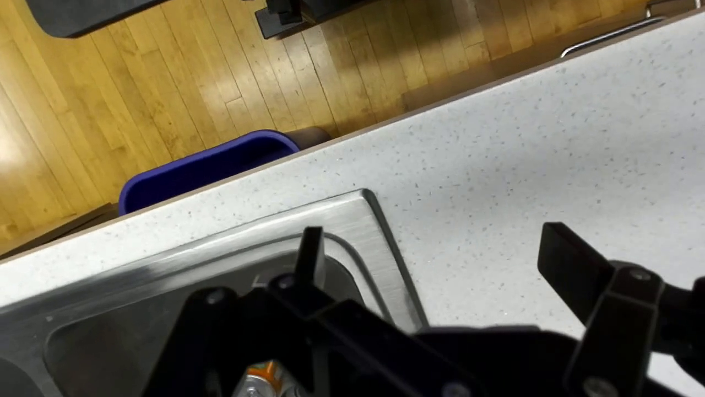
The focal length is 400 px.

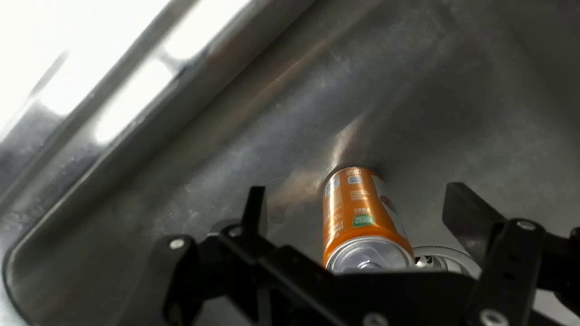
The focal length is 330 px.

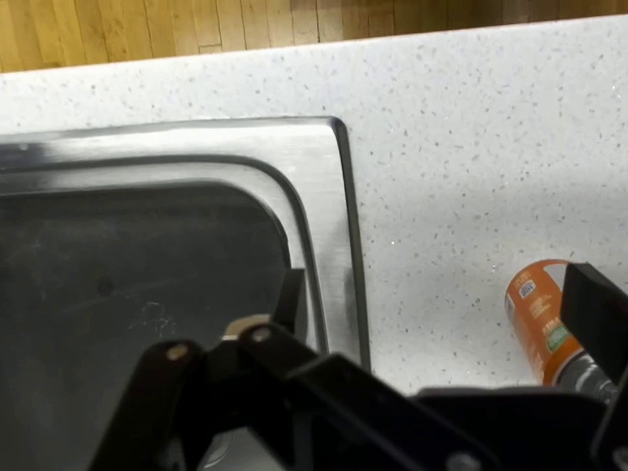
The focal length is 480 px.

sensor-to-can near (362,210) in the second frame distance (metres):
0.217
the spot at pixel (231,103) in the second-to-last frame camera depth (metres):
0.270
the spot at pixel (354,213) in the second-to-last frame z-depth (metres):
0.215
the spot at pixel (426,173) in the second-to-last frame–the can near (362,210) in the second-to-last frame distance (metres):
0.100
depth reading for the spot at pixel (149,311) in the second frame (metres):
0.082
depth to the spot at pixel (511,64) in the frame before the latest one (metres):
0.246
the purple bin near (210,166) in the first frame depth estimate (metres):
0.775
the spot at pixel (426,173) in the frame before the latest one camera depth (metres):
0.286
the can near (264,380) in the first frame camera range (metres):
0.443
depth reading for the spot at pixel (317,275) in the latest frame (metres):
0.324
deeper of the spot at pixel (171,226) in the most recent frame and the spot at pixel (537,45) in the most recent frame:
spot at pixel (171,226) in the most recent frame
